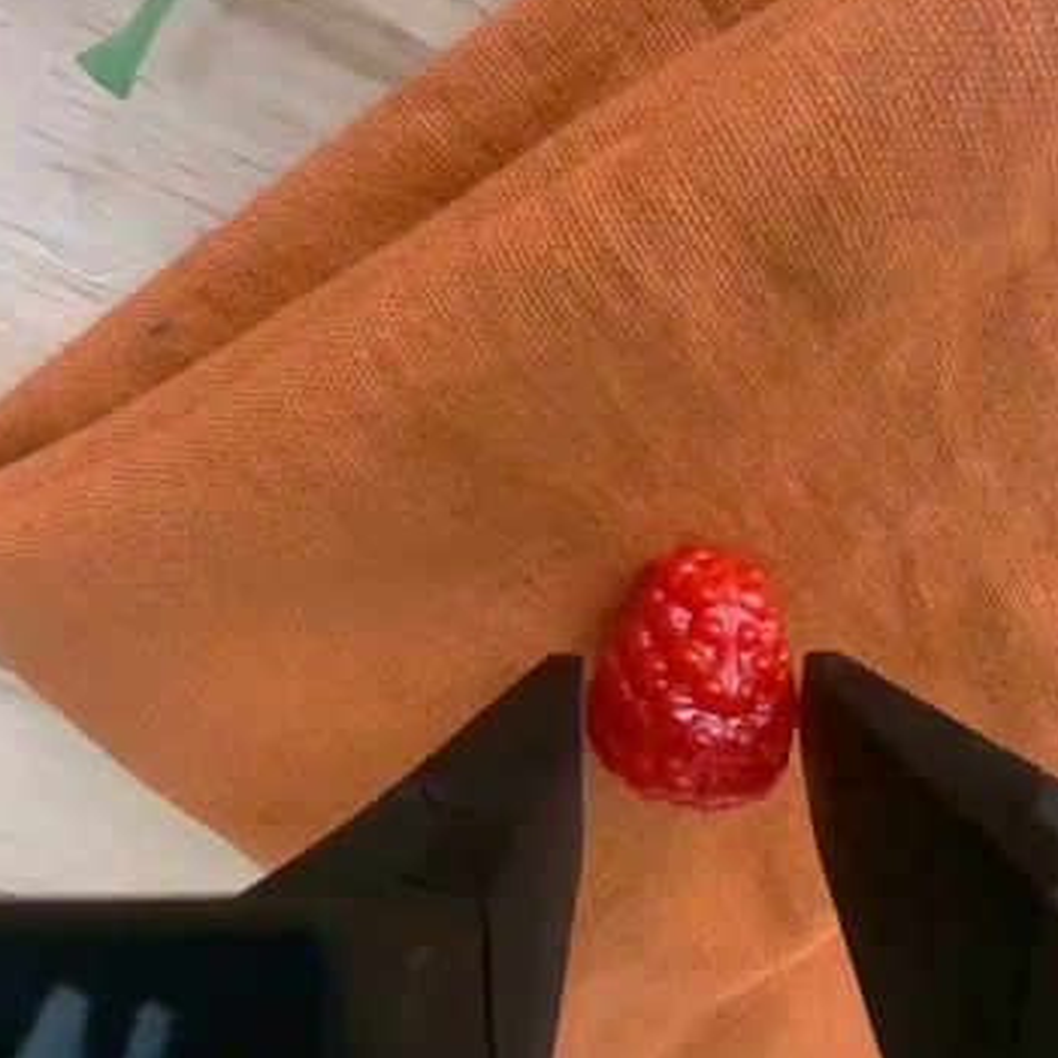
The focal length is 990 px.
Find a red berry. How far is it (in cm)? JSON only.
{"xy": [693, 681], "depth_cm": 9.9}
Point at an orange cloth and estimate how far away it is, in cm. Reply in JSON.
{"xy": [993, 373], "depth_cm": 9.5}
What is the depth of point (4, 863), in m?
0.139
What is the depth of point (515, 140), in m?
0.090
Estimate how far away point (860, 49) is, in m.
0.079
